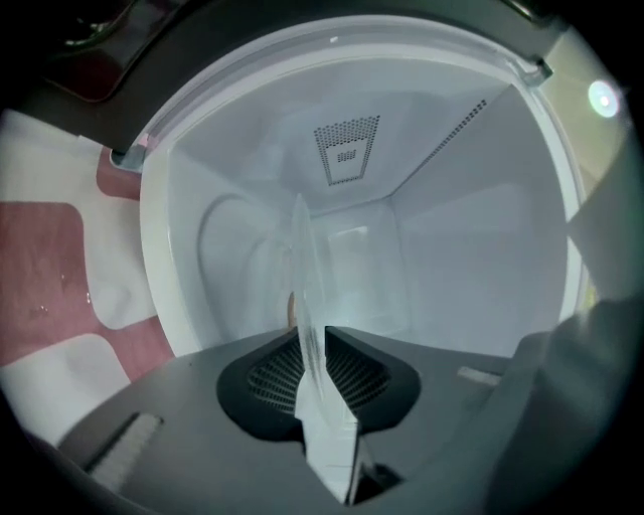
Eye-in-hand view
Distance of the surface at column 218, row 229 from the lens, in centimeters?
7.9 centimeters
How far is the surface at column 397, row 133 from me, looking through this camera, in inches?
4.1 inches
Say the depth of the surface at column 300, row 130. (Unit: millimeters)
95 millimeters
